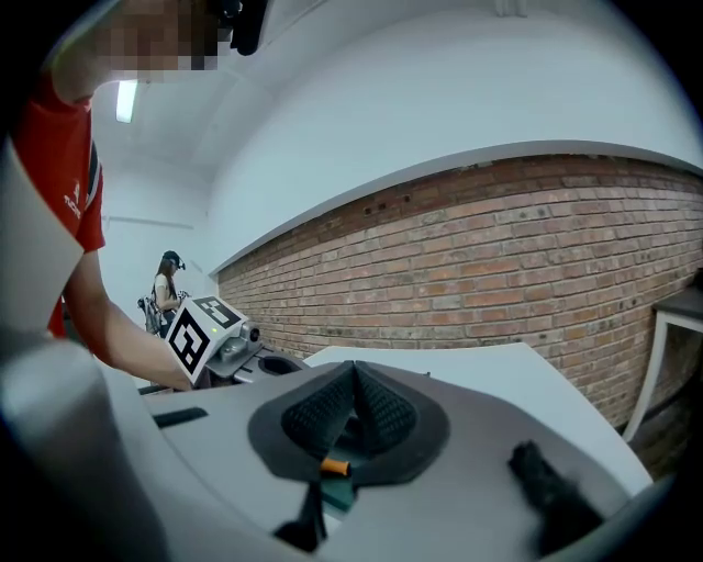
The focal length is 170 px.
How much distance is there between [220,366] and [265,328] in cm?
134.2

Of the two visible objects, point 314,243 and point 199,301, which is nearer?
point 199,301

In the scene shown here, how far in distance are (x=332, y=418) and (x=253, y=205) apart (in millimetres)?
1439

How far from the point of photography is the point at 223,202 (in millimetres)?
1512

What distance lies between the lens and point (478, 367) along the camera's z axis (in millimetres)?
376

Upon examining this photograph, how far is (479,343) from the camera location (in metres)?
0.531

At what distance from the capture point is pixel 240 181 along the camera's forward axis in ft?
4.192

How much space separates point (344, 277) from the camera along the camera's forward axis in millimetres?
850

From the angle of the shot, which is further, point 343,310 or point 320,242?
point 320,242

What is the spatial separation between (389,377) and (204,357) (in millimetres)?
169

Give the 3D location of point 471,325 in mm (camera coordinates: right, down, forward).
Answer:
(457, 169, 547)

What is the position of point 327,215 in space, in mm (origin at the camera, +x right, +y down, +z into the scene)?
(-142, -376, 899)

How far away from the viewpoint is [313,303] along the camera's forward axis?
968 millimetres

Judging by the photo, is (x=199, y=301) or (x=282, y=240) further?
(x=282, y=240)

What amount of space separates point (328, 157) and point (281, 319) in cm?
108.0

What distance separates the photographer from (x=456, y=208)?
1.842 ft

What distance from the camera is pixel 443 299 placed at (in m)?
0.605

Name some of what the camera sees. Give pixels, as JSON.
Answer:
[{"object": "handle", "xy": [333, 467]}]
